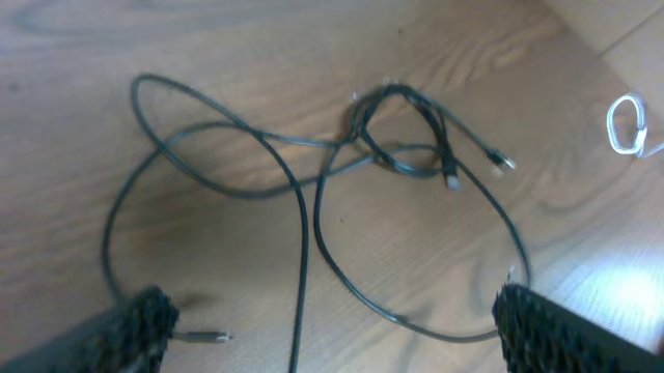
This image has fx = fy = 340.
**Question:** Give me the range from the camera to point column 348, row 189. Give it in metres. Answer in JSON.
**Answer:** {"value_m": 0.338}

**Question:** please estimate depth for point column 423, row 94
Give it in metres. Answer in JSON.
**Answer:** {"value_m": 0.429}

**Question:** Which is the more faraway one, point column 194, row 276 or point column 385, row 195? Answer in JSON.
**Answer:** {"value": "point column 385, row 195"}

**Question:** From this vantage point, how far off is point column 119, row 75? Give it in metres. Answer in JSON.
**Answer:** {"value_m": 0.317}

